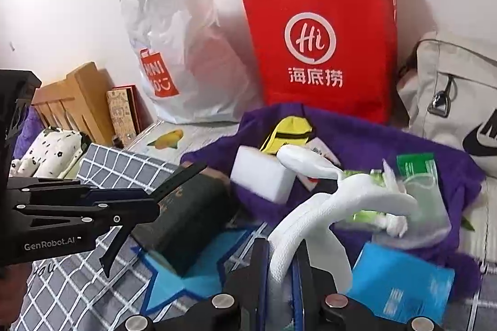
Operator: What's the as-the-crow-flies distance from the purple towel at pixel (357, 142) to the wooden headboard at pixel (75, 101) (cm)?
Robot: Just about 106.5 centimeters.
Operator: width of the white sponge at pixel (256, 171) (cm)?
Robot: I'd put it at 5.1 centimeters.
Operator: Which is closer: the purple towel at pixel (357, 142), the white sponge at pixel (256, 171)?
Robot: the white sponge
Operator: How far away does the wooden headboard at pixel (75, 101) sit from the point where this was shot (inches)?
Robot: 34.1 inches, roughly.
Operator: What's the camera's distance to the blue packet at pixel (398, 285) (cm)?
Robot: Around 19.2 centimeters.
